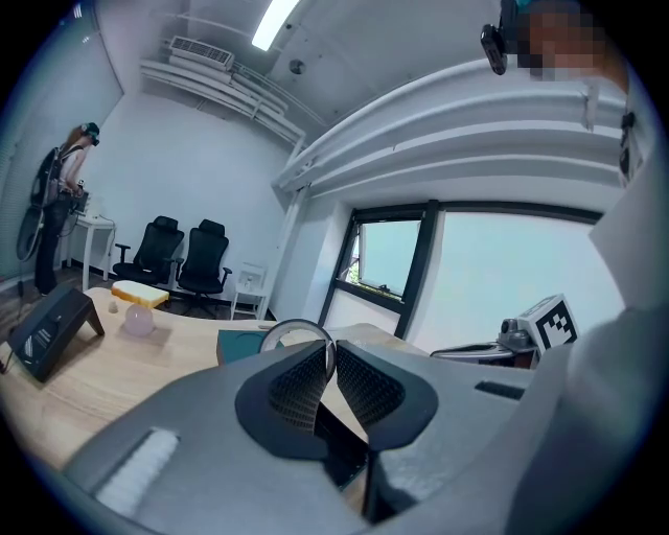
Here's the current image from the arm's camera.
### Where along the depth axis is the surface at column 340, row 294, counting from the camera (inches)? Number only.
70.8

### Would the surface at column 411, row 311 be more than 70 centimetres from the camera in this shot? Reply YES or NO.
YES

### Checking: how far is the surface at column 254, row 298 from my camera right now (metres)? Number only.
2.365

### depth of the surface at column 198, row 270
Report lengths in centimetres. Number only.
166.3

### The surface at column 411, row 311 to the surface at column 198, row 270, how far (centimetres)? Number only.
240.3

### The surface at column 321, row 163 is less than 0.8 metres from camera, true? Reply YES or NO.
NO

